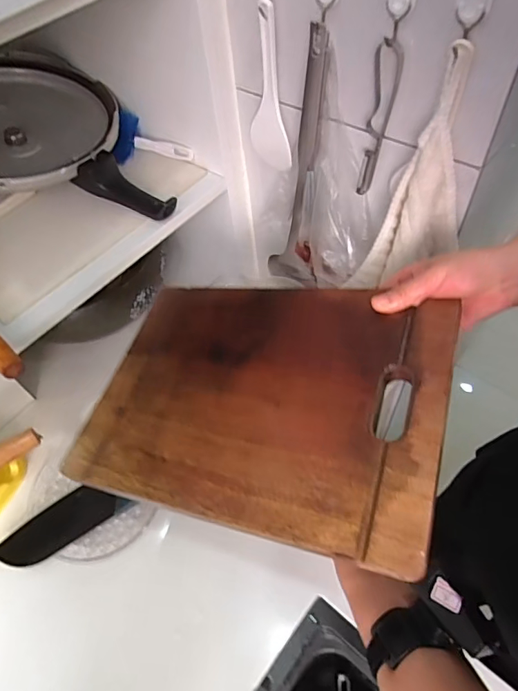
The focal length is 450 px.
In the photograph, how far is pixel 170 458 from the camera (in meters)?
0.432

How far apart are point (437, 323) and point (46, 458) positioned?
1.986 feet

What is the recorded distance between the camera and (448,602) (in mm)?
371

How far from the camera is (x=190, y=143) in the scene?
2.121 ft

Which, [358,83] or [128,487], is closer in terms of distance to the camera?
[128,487]

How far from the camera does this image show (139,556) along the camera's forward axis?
1.988 ft

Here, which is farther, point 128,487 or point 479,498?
point 479,498

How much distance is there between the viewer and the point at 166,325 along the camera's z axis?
544mm

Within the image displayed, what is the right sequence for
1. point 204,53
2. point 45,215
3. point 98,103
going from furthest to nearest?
point 98,103 → point 45,215 → point 204,53

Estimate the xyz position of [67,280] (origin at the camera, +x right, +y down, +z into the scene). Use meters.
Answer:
(-0.235, -0.080, 0.555)

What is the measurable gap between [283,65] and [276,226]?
0.221 metres

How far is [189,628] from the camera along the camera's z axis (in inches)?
22.19

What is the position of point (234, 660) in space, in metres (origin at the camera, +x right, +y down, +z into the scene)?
(-0.030, 0.380, 0.545)

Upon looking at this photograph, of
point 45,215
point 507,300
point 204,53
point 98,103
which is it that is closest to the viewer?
point 507,300

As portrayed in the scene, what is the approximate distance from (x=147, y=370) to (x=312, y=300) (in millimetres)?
201

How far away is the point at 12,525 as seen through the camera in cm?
63.2

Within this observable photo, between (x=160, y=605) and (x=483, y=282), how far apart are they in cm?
53.6

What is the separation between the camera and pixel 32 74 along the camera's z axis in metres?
0.716

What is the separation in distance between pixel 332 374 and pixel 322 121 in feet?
0.990

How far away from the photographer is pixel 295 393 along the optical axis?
16.89 inches

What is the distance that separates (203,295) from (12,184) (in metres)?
0.278

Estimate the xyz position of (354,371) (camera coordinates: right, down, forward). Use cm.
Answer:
(8.8, 2.4, 41.6)

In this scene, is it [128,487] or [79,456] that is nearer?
[128,487]
